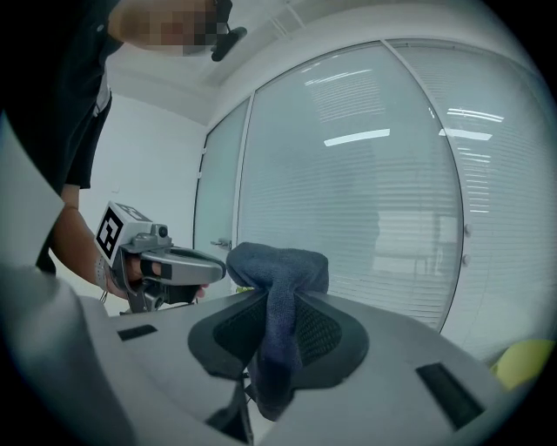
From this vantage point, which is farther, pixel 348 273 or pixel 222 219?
pixel 222 219

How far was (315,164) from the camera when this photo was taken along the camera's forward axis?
53.8 cm

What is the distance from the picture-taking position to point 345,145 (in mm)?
456

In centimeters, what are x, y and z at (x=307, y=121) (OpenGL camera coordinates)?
(14.4, 52.0, -56.5)

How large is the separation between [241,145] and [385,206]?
3.138 feet

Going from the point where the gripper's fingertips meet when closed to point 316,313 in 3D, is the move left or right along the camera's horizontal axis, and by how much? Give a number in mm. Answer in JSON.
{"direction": "right", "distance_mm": 29}

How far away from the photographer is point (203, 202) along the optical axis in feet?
4.18

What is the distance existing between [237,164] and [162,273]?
0.94 m

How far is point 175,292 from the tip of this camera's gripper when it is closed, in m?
0.16

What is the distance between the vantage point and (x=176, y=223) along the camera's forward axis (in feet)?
4.13

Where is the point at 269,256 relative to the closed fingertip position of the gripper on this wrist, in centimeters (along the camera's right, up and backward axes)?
(-0.1, 2.5, -0.1)

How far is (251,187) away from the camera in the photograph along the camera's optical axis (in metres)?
0.79

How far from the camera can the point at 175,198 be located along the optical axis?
1.25m

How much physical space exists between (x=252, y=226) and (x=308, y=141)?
545 millimetres

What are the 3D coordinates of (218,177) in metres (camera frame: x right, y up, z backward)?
(-0.536, 0.410, -1.071)

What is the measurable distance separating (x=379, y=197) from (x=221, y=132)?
59.14 inches

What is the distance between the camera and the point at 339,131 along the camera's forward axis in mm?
469

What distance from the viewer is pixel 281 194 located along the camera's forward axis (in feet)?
2.11

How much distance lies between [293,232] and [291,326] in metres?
0.51

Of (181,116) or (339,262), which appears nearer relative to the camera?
(339,262)

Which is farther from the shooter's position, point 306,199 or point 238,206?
point 238,206

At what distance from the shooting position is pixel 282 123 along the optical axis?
2.186ft

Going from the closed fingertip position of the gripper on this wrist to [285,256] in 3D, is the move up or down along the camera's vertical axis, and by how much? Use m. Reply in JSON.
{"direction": "up", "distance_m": 0.026}

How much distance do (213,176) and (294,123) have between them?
899mm

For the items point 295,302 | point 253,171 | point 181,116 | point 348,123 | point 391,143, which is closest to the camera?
point 295,302

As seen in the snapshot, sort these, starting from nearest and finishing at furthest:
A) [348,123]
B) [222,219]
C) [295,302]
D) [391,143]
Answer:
[295,302]
[391,143]
[348,123]
[222,219]

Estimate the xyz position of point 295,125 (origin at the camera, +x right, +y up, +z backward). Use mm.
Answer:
(87, 525, -610)
